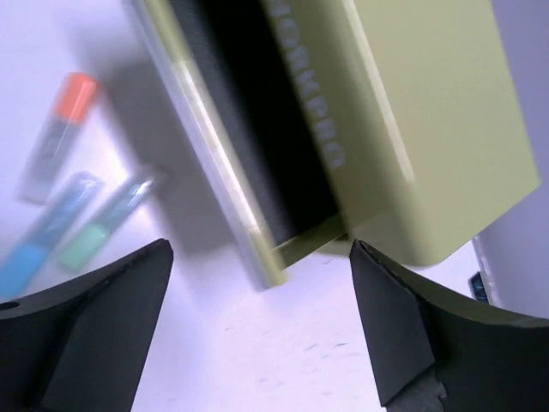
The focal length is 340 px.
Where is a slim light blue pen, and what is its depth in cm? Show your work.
Position in the image: (20, 266)
Edge pixels: (34, 226), (57, 243)
Size in the image = √((57 − 34)² + (243 − 226)²) = 29 px
Actual size ≈ 2.3 cm
Depth = focal length × actual size / size in the image = 340 × 2.3 / 29 = 27.0 cm
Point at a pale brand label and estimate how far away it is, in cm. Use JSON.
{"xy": [286, 27], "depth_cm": 21.9}
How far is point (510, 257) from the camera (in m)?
0.539
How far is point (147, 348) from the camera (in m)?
0.116
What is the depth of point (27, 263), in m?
0.272
